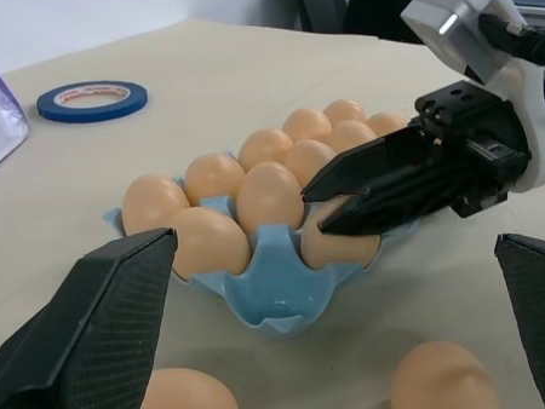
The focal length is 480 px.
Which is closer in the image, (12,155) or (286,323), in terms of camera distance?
(286,323)

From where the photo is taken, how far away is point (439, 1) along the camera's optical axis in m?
0.192

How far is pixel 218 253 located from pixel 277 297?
1.40 inches

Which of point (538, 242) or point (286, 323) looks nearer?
point (538, 242)

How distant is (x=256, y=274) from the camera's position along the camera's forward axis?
23.4 centimetres

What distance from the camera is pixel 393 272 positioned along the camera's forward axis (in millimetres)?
286

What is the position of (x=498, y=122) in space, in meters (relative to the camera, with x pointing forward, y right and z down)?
(0.212, 0.103, -0.037)

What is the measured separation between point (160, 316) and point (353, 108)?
0.302m

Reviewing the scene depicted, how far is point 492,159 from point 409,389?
0.346ft

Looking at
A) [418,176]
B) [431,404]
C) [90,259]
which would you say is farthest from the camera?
[418,176]

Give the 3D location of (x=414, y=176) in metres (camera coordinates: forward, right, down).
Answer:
(0.226, 0.068, -0.013)

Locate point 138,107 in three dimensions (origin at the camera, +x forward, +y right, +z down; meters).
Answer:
(0.550, -0.149, -0.109)

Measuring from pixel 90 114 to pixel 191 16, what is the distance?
0.505 metres

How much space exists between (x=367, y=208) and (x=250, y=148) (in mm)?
141

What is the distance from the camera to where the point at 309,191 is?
26.3cm

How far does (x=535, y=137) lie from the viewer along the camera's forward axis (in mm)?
206

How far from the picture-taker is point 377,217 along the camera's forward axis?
0.219 meters

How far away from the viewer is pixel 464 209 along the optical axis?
0.237m

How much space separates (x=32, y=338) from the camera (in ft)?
0.207

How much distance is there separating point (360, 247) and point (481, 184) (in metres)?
0.066

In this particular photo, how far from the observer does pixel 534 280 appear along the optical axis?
85 millimetres

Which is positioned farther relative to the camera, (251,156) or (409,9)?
(251,156)

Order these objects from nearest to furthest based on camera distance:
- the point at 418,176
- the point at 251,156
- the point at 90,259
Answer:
the point at 90,259, the point at 418,176, the point at 251,156
